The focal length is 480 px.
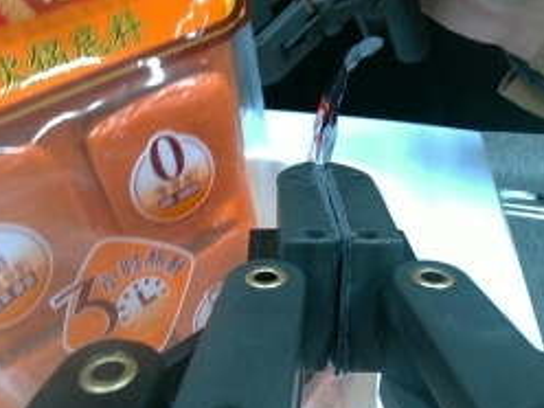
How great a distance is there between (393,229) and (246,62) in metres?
0.127

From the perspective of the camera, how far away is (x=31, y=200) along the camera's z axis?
0.158 metres

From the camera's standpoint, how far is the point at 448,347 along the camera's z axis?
0.200 feet

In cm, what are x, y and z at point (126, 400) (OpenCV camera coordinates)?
(-1.8, 2.4, 5.7)

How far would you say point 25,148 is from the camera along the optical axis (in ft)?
0.500

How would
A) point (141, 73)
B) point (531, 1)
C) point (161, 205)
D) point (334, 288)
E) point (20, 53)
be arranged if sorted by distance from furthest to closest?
point (531, 1)
point (161, 205)
point (141, 73)
point (20, 53)
point (334, 288)

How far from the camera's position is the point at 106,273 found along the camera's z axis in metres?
0.185

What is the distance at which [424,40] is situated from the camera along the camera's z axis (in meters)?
0.321

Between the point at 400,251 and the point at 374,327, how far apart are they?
0.016 meters

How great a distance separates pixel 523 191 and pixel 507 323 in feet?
4.760

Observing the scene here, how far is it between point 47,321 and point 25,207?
0.045 meters

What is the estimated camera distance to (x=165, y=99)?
175 mm

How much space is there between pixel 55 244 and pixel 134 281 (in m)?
0.037

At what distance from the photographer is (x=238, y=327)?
0.067 metres

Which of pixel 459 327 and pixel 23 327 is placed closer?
pixel 459 327

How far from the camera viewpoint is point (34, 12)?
143mm

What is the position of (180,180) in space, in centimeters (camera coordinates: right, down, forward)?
(-3.6, -0.9, 19.0)

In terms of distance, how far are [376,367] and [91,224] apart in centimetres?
12.1

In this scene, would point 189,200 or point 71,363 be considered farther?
point 189,200

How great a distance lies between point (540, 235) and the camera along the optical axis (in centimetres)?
121.4

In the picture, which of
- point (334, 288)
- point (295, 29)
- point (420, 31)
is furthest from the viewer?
point (420, 31)

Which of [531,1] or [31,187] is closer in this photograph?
[31,187]

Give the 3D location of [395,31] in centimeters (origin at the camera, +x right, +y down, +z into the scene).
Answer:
(8.2, -11.4, 31.7)
